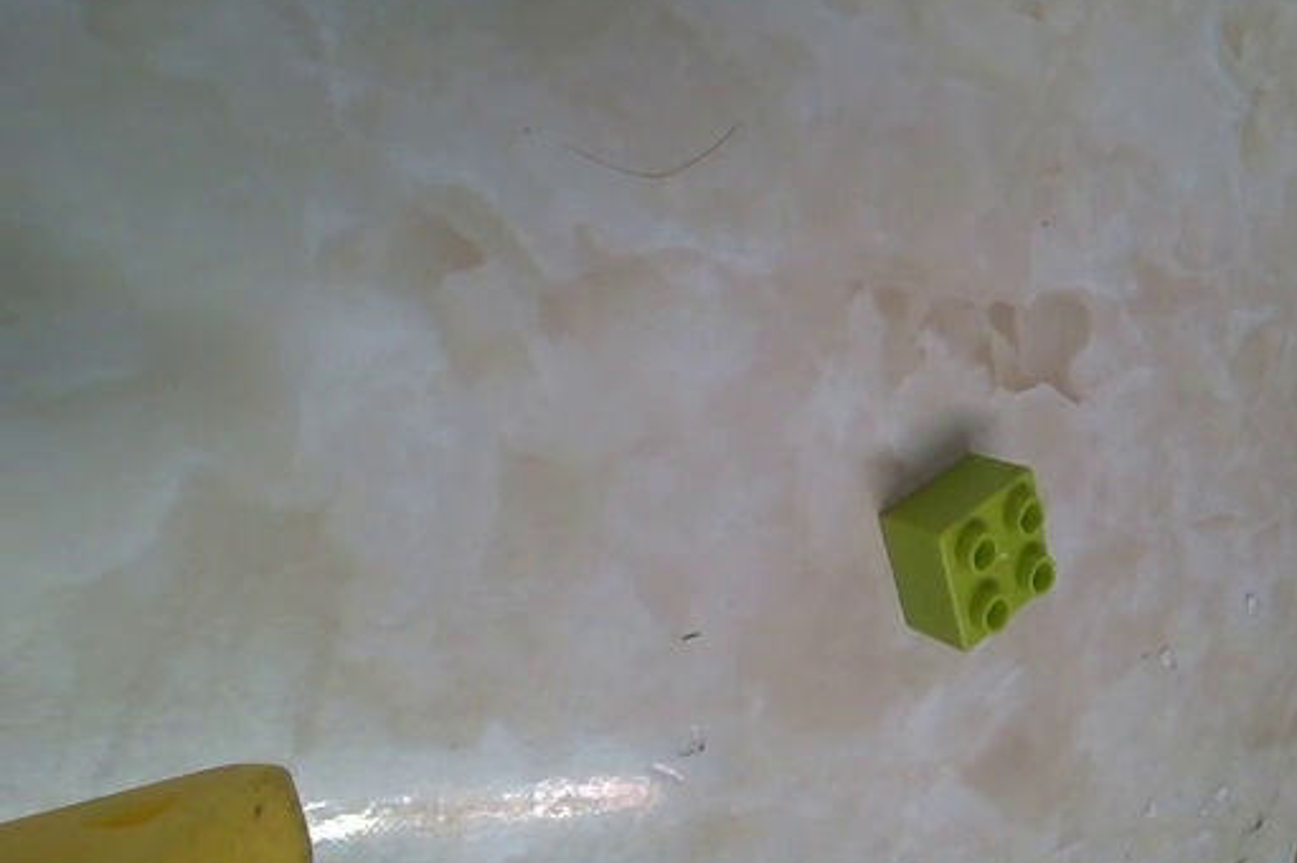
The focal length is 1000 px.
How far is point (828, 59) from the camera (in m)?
0.193
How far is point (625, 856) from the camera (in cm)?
20.0
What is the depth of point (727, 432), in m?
0.195
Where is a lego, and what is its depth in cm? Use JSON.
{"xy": [968, 552], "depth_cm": 21.1}
